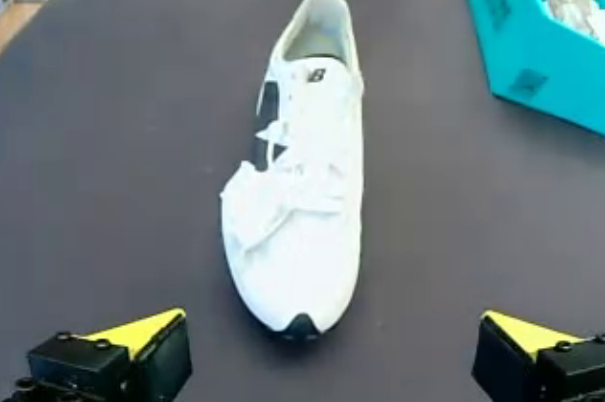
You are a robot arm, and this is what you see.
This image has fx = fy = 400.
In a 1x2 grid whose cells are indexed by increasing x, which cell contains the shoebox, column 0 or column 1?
column 1

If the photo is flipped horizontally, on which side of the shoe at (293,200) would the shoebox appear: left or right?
left

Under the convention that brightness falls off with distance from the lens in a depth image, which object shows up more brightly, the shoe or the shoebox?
the shoe

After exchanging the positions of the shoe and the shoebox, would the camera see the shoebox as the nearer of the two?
yes

